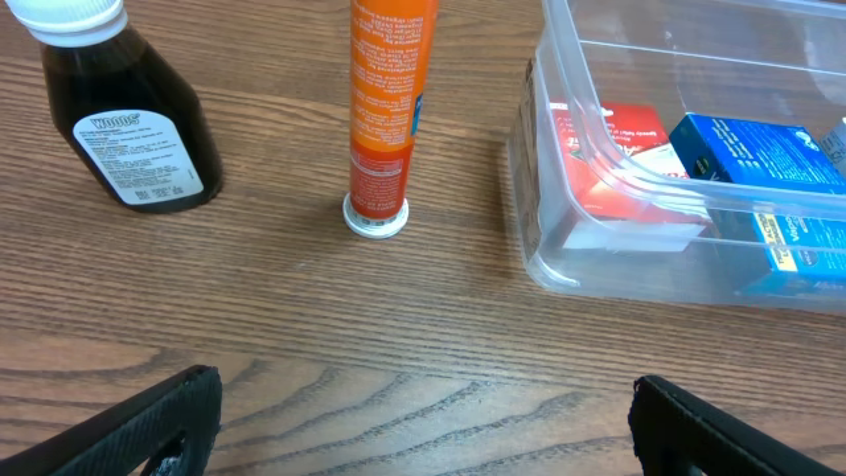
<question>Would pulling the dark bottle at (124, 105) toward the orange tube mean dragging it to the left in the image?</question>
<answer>no</answer>
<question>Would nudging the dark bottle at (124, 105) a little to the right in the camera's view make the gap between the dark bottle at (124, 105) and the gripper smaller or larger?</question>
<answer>smaller</answer>
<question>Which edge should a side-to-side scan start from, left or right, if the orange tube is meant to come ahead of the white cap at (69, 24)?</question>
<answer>right</answer>
